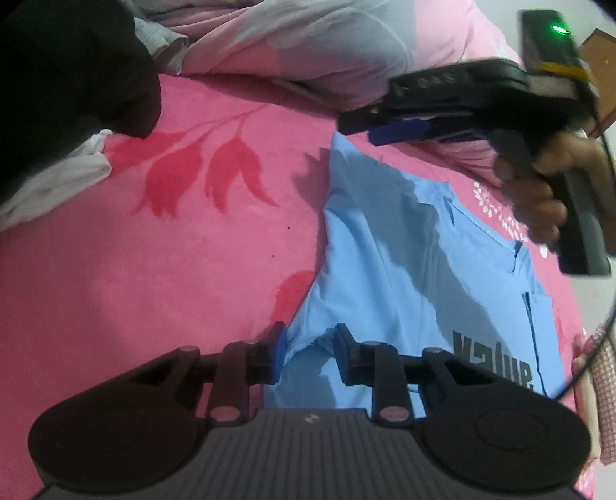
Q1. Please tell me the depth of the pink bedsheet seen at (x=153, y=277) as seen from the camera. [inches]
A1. about 5.7 inches

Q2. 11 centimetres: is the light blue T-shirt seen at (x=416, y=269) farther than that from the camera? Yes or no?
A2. yes

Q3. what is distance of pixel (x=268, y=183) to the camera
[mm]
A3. about 212 millimetres

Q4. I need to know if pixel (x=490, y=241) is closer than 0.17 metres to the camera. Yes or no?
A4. no

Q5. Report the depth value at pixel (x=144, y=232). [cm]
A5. about 15.2 centimetres

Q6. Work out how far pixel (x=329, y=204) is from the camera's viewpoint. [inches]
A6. about 8.7 inches

